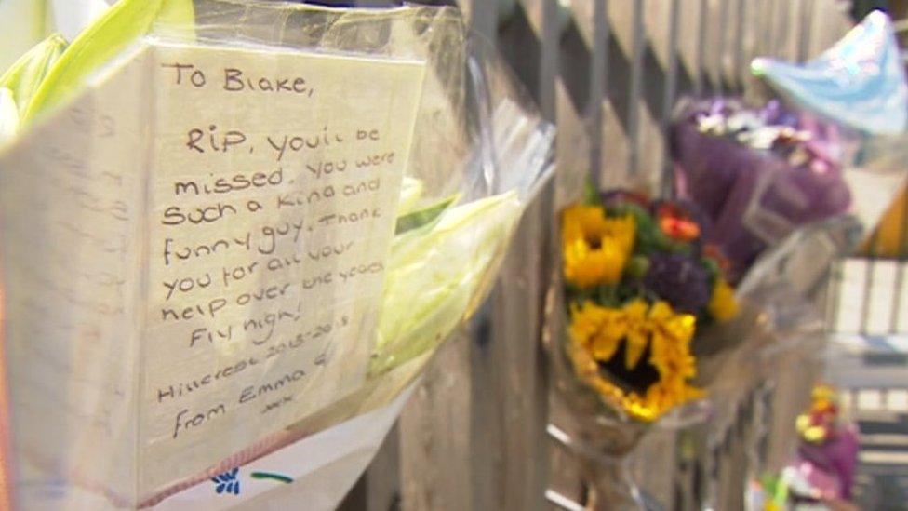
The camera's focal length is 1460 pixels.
The purple wrapping paper at (754,182) and the sunflower at (635,342): which of them is farther from the lens?
The farther one is the purple wrapping paper.
Check whether the sunflower at (635,342) measures more than 0.31m from side to side. (yes/no)
no
how far apart the bouquet of flowers at (640,300) and the purple flower at (678,281)
My estimate is 0.05m.
Could you tell me the width of the bouquet of flowers at (640,300)?
Close to 0.22m.
how long the purple flower at (678,281) in real life
Estimated 0.07m.
